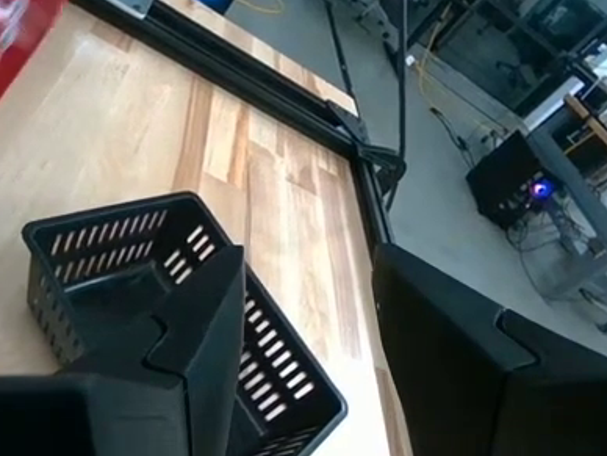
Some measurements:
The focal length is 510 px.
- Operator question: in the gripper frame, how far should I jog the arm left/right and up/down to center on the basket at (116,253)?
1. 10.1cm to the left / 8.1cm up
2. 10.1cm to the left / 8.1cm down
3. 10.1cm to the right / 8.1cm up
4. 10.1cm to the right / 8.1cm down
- 2
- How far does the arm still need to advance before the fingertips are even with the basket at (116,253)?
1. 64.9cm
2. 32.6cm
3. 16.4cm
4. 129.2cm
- 3
